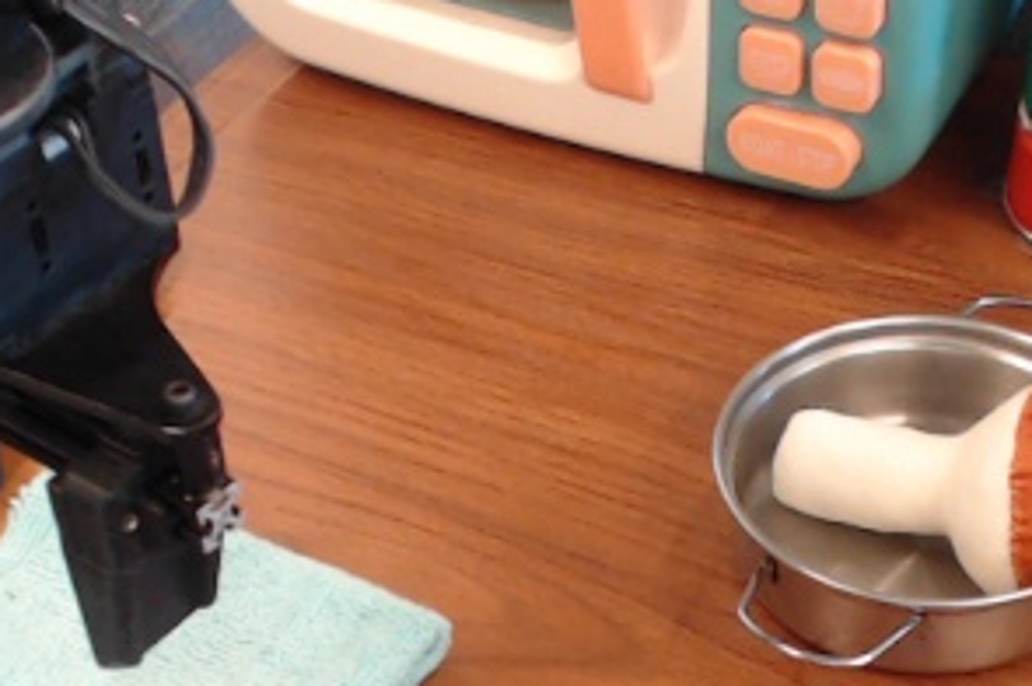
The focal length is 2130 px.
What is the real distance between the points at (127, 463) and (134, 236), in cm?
4.2
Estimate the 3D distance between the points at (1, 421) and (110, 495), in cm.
3.7
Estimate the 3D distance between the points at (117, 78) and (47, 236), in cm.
2.8
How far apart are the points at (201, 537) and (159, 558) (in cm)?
2.9
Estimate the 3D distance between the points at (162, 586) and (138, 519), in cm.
3.2
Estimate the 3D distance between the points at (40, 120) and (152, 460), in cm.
5.8
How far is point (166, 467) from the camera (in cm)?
36.4
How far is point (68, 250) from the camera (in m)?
0.357
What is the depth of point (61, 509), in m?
0.364
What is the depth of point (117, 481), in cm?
35.7
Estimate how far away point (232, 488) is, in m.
0.365
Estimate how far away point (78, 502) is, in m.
0.359
